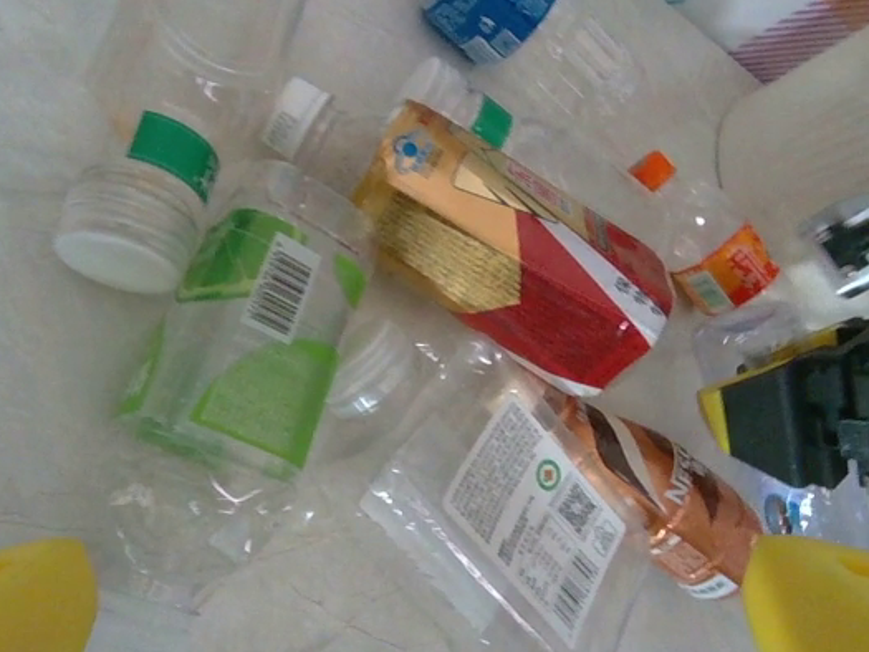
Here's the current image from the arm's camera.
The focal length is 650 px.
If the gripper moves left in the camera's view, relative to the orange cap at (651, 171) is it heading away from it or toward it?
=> away from it
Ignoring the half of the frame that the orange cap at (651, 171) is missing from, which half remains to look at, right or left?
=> right
